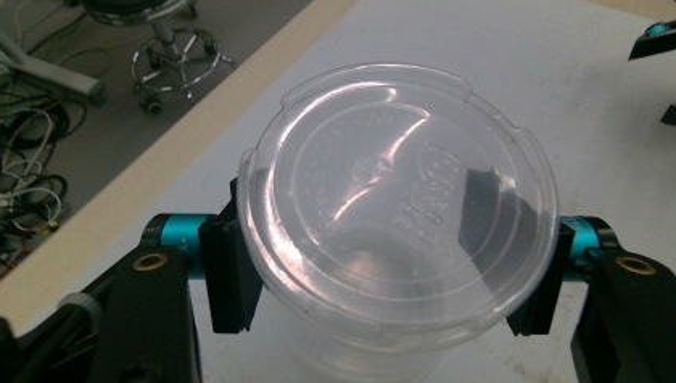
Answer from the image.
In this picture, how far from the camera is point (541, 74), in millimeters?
About 403 millimeters
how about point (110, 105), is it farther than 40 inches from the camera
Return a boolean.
True
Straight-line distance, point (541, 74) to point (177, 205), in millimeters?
About 425 millimeters
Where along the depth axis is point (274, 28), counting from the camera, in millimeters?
About 1506 millimeters
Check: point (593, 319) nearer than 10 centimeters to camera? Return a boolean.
True
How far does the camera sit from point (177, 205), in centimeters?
About 34.0 centimeters
